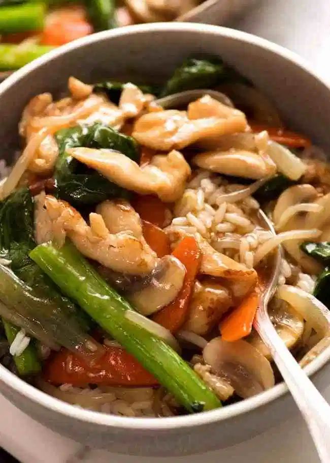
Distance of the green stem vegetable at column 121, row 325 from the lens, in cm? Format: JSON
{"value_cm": 38.4}
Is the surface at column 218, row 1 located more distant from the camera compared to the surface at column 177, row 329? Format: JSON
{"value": true}
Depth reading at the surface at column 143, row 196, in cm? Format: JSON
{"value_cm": 43.0}
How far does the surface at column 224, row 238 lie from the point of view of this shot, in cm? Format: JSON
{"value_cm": 42.6}
